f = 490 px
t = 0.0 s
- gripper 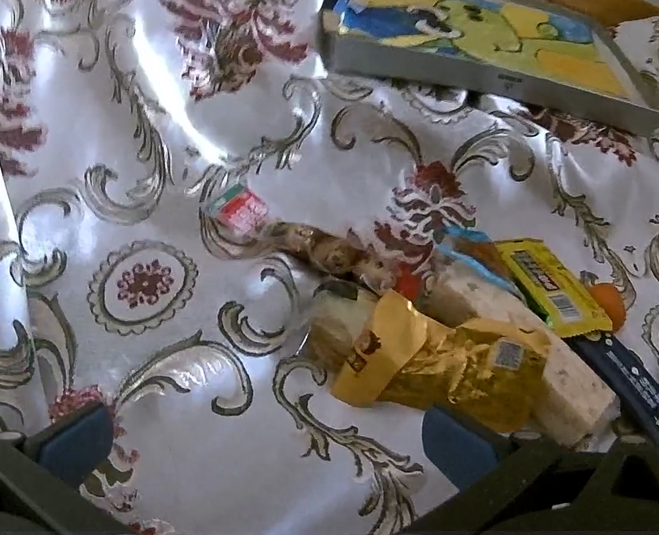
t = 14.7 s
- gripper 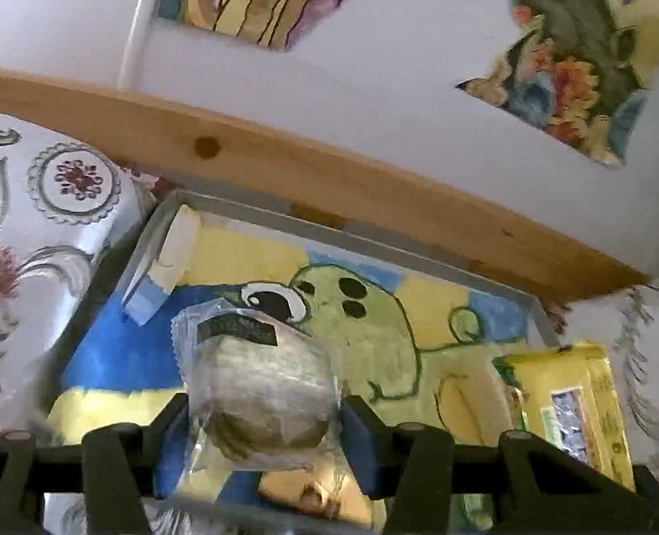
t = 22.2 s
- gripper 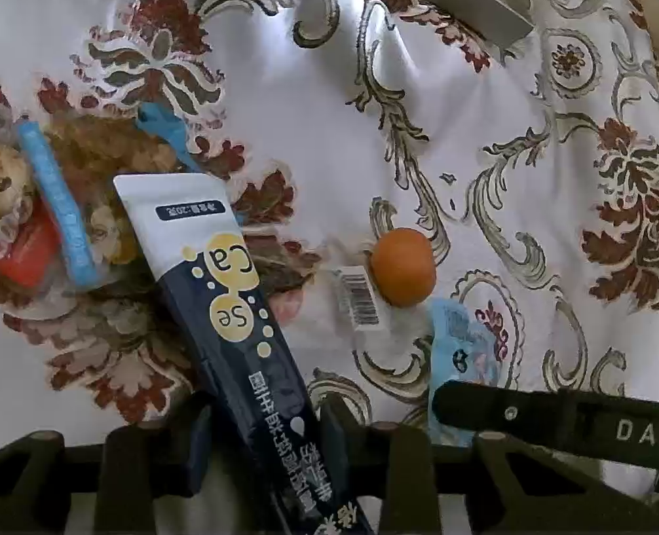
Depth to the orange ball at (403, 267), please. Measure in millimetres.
225
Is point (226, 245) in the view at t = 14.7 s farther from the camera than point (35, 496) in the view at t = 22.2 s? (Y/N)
Y
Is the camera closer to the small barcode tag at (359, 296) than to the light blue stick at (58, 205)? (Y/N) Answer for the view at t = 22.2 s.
N
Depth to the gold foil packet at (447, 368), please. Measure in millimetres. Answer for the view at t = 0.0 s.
236
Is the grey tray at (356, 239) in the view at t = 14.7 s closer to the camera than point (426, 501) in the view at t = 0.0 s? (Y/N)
N
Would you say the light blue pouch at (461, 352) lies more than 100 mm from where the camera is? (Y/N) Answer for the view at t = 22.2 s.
Y
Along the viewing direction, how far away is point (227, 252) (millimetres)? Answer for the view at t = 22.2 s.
158
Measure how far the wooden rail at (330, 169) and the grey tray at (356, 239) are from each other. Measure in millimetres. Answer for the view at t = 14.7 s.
64
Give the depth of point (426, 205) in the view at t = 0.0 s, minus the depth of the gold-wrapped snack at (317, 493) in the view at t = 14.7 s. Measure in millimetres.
145
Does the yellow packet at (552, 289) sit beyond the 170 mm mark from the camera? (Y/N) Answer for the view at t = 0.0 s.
Y
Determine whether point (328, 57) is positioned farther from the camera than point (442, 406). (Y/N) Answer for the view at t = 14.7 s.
Y
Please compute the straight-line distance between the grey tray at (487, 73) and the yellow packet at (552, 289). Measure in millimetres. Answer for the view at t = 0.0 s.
219
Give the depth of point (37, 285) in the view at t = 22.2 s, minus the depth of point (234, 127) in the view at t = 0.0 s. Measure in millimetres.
-221
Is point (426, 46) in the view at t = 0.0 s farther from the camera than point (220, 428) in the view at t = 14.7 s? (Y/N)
Y
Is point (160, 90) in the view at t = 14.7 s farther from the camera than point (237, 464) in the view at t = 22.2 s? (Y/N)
Y
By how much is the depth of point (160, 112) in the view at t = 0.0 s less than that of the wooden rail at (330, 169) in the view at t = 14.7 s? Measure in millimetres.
75
